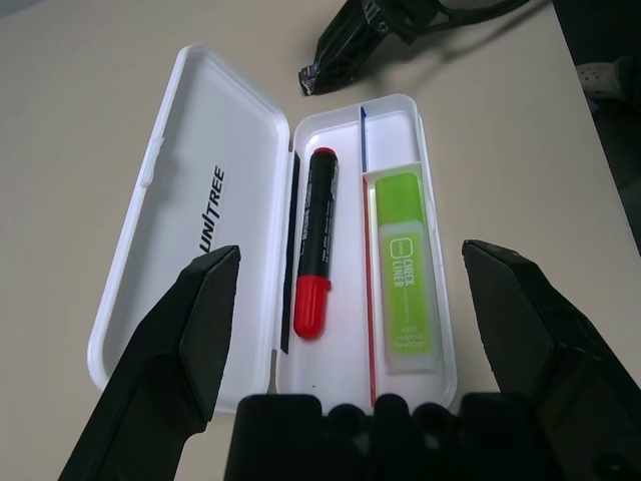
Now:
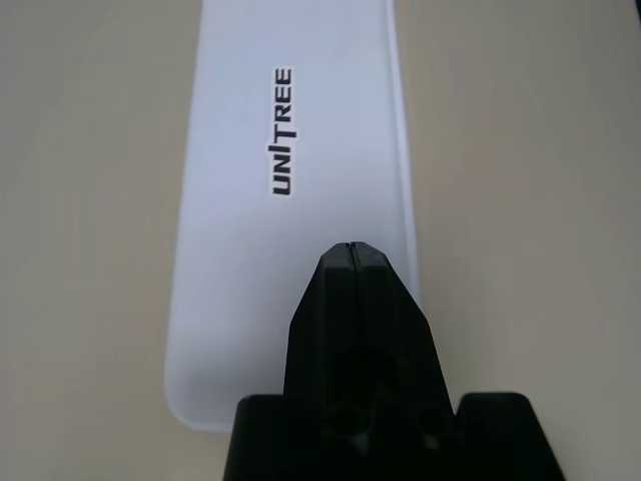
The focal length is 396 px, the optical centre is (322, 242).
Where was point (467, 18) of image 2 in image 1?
[471, 158]
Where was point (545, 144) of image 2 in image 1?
[528, 242]
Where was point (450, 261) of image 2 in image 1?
[466, 322]
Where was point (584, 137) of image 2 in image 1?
[555, 237]
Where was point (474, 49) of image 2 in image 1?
[476, 179]
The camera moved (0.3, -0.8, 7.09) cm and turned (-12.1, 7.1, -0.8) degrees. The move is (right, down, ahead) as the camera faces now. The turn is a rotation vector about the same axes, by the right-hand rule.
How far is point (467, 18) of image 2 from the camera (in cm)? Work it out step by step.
Same point in image 1: (471, 158)
Lens distortion: small
With the camera's turn undone = (471, 158) rotated by (12.1, -7.1, 0.8) degrees = (427, 72)
Shift in y = 72 − 18 = 54 px
Pixels from centre = 72 − 242 = -170 px
Depth = (focal length × move down − pixels from centre × move ahead) ÷ shift = (396 × (-0.8) − (-170) × 7.09) ÷ 54 = (-316.8 − (-1205.3)) ÷ 54 = 888.5 ÷ 54 = 16.5 cm
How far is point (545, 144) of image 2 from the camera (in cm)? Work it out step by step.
Same point in image 1: (528, 242)
Lens distortion: small
With the camera's turn undone = (528, 242) rotated by (12.1, -7.1, 0.8) degrees = (473, 162)
Shift in x = 473 − 545 = -72 px
Pixels from centre = 473 − 322 = 151 px
Depth = (focal length × move right − pixels from centre × move ahead) ÷ shift = (396 × 0.3 − 151 × 7.09) ÷ (-72) = (118.8 − 1070.59) ÷ (-72) = -951.79 ÷ (-72) = 13.2 cm
